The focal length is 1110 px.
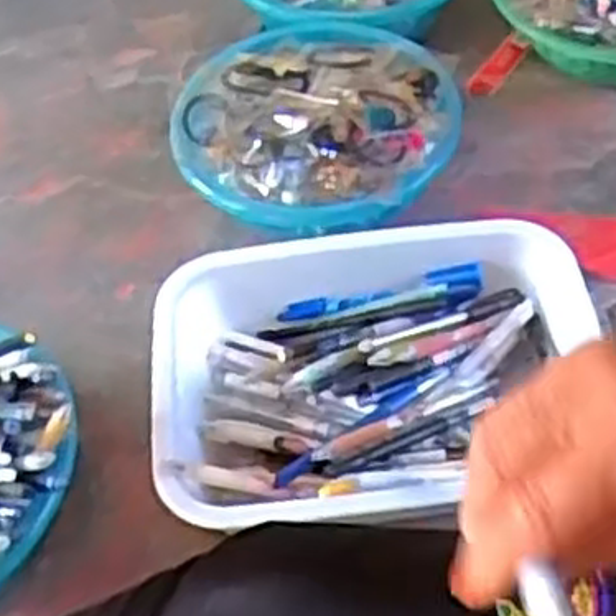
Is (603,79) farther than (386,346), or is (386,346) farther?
(603,79)

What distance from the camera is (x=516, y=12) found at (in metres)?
0.96

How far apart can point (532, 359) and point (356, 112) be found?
0.23 m

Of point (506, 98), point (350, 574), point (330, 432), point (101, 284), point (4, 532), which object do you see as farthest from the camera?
point (506, 98)

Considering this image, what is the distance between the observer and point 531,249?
2.630 ft

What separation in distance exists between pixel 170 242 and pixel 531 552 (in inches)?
24.28

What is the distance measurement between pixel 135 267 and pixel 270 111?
16.4cm

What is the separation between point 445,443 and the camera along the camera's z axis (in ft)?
2.37

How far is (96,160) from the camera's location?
0.99 m

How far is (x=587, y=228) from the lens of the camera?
87.2cm

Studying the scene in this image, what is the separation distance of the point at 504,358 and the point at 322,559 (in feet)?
0.94

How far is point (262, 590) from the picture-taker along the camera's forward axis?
1.705 feet

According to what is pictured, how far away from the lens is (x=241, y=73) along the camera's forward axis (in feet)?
2.97

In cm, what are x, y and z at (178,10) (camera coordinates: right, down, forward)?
(-13.2, -30.3, 112.4)

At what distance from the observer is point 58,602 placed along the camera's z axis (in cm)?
72.9

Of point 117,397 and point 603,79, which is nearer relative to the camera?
point 117,397

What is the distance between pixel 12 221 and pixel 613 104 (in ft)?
1.74

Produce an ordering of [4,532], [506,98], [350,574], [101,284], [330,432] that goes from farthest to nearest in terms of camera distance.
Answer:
[506,98]
[101,284]
[330,432]
[4,532]
[350,574]

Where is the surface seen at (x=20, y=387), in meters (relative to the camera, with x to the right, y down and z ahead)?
(-0.173, 0.047, 0.698)

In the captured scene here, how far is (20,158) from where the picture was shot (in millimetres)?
989

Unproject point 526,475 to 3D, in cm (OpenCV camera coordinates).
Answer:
(6.8, 5.2, 34.8)

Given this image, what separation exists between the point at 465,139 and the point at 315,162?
0.18 m

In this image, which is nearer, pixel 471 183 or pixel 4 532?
pixel 4 532
